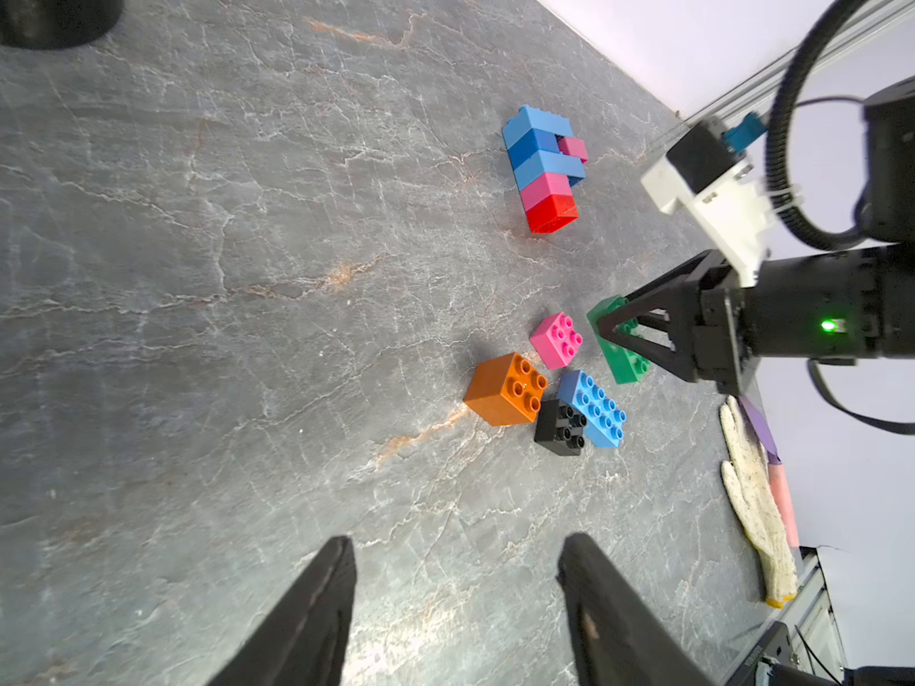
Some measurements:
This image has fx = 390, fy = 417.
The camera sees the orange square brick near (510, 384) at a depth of 24.3 cm.
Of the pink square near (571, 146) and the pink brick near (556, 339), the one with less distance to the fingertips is the pink brick.
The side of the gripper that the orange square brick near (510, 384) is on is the right.
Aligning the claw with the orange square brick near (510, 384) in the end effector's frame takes 3.7 cm to the right and 4.6 cm down.
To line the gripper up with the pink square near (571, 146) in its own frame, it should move 11.3 cm to the right and 7.5 cm up.
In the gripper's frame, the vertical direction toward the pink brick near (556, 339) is down.
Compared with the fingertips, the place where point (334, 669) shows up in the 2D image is lower.
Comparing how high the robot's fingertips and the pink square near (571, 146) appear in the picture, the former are lower.
